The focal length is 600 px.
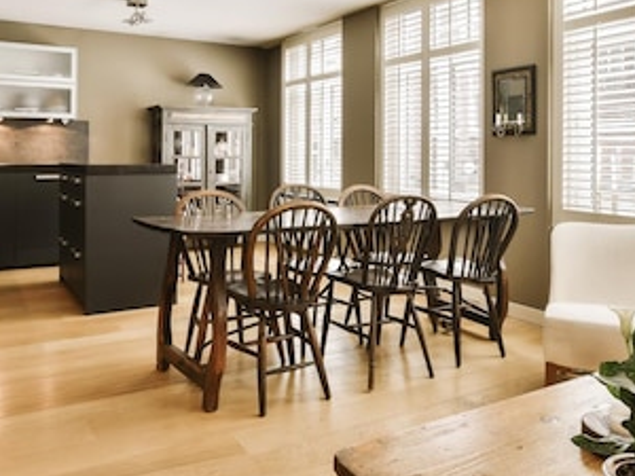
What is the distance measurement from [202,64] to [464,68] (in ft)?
12.7

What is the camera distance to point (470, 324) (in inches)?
172

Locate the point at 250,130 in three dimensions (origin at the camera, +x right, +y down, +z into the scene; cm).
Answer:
(-83, -137, 744)

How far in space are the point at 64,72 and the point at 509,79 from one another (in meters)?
4.80

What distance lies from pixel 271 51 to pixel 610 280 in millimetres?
5768

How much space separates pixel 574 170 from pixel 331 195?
3.03 meters

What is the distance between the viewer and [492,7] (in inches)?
175

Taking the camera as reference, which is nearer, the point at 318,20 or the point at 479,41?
the point at 479,41

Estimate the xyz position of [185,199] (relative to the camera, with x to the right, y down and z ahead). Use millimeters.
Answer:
(-785, -241, 3599)

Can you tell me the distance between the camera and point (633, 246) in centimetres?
303

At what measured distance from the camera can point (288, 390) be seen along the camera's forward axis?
10.1ft

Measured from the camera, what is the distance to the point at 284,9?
231 inches

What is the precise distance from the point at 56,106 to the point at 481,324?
16.7 ft

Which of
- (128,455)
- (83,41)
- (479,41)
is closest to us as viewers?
(128,455)

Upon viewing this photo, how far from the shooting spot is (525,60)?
13.8 ft

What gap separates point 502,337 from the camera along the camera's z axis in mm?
3931

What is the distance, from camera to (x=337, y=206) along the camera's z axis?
4181 mm

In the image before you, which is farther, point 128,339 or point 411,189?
point 411,189

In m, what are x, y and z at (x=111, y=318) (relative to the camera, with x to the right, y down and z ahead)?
(-1.43, 0.54, 4.30)

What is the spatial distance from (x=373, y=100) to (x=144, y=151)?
3.01 meters

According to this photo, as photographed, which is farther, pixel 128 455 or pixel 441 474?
pixel 128 455

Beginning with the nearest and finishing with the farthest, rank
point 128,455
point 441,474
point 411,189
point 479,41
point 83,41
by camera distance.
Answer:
point 441,474 → point 128,455 → point 479,41 → point 411,189 → point 83,41

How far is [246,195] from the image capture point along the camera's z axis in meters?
7.53
